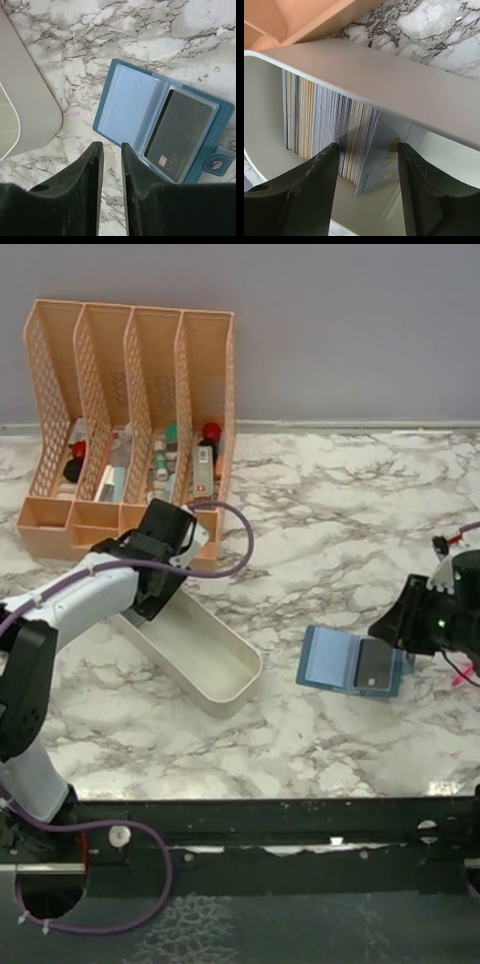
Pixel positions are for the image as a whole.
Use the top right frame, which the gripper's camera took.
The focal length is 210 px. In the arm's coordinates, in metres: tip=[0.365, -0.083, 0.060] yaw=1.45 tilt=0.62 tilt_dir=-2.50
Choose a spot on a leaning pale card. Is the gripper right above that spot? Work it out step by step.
Leaning pale card: pixel (385, 162)
Spot straight below the gripper: (369, 147)
Error right in the picture: about 0.011 m
Error up in the picture: about -0.012 m
Picture right, in the arm's axes = (cos(yaw), sin(yaw)) = (cos(1.45), sin(1.45)) = (0.121, 0.993)
Picture up, in the arm's axes = (-sin(yaw), cos(yaw)) = (-0.993, 0.121)
Move = error right * picture right + error up * picture up = 0.011 * (0.121, 0.993) + (-0.012) * (-0.993, 0.121) = (0.013, 0.009) m
Goal = tip + move = (0.365, -0.083) + (0.013, 0.009) = (0.378, -0.074) m
Distance to move = sqrt(0.013^2 + 0.009^2) = 0.016 m
Lined up (within 0.02 m)? 0.016 < 0.02, so yes
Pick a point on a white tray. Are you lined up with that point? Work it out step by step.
White tray: pixel (415, 83)
Spot straight below the gripper: (369, 147)
Error right in the picture: about 0.031 m
Error up in the picture: about 0.050 m
Picture right, in the arm's axes = (cos(yaw), sin(yaw)) = (cos(1.45), sin(1.45)) = (0.121, 0.993)
Picture up, in the arm's axes = (-sin(yaw), cos(yaw)) = (-0.993, 0.121)
Move = error right * picture right + error up * picture up = 0.031 * (0.121, 0.993) + 0.050 * (-0.993, 0.121) = (-0.046, 0.037) m
Goal = tip + move = (0.365, -0.083) + (-0.046, 0.037) = (0.319, -0.046) m
Distance to move = sqrt((-0.046)^2 + 0.037^2) = 0.059 m
Lined up (within 0.02 m)? 0.059 >= 0.02, so no
